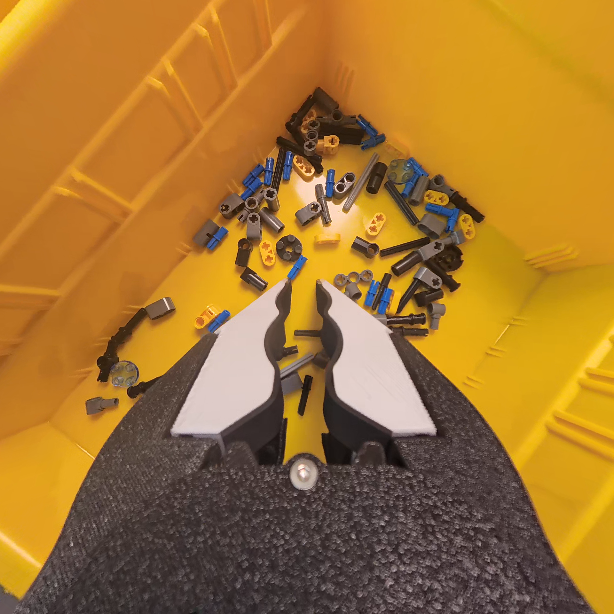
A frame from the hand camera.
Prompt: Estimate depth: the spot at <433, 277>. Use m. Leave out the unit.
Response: 0.151

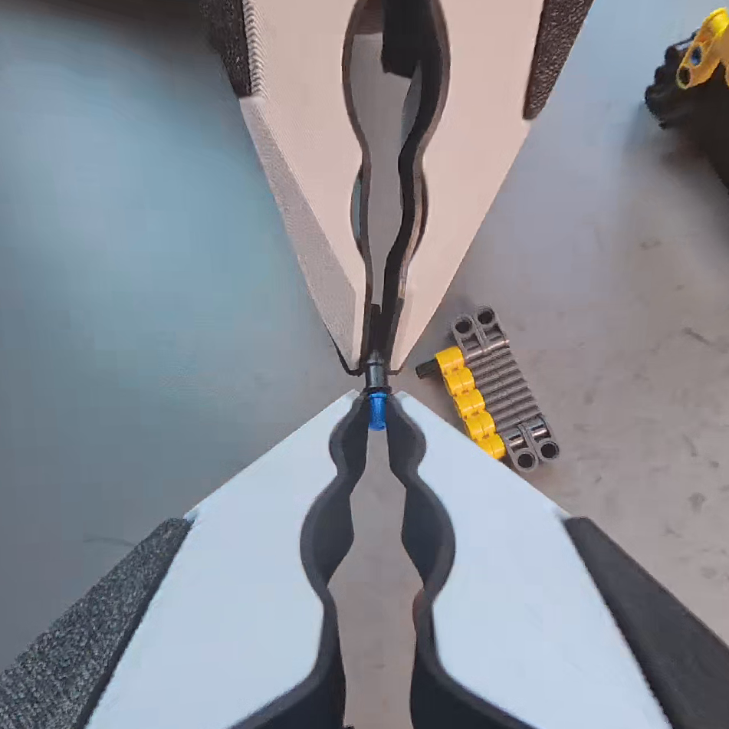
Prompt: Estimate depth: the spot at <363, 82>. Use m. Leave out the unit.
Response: 0.249

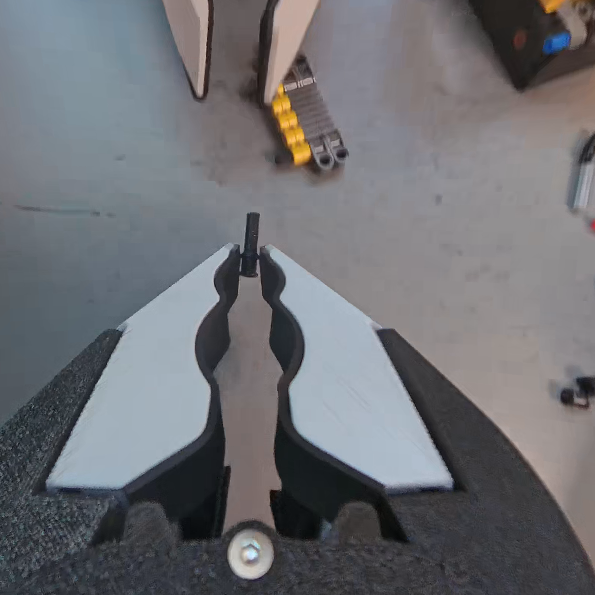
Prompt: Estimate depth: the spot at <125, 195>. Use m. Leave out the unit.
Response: 0.168

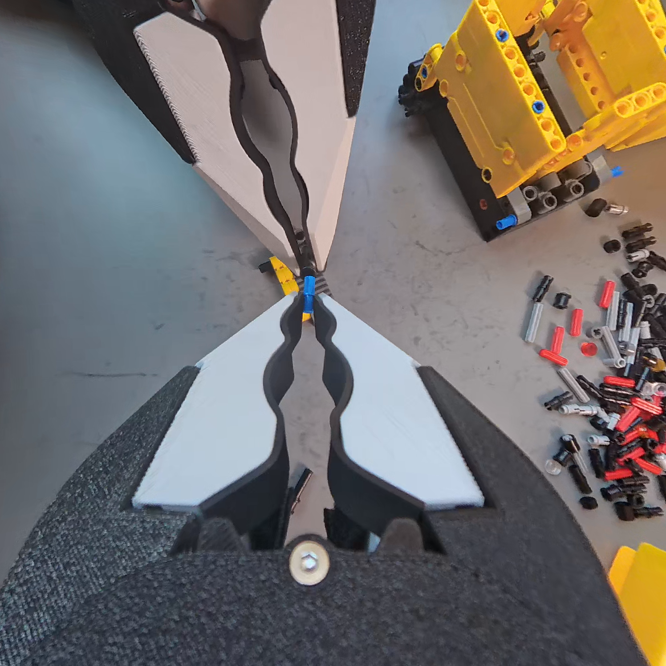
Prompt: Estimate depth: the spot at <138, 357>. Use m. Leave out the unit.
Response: 0.189

